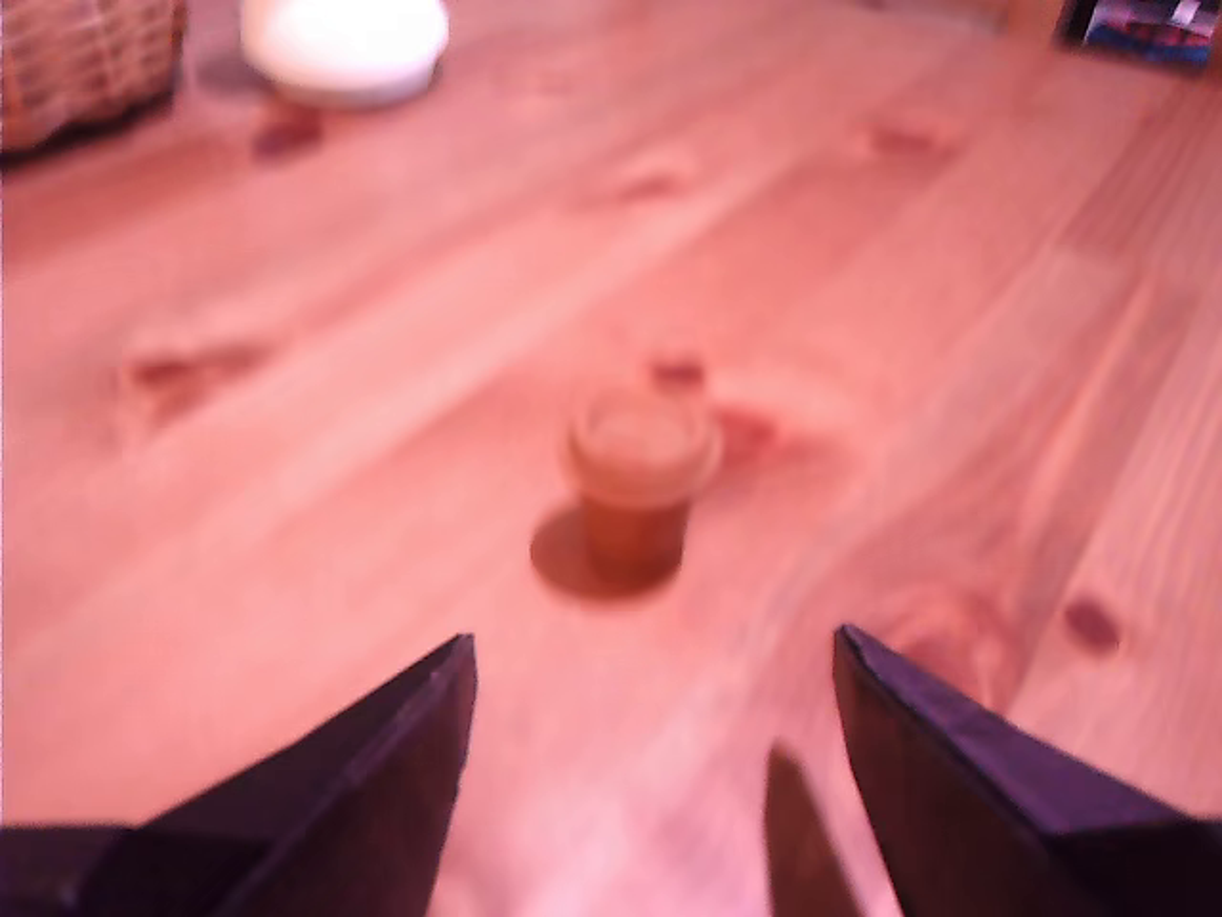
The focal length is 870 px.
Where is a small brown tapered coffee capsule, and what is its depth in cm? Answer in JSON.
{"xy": [642, 449], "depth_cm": 16.0}
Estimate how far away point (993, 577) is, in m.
0.18
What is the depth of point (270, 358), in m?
0.23
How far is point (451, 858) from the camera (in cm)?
13.7
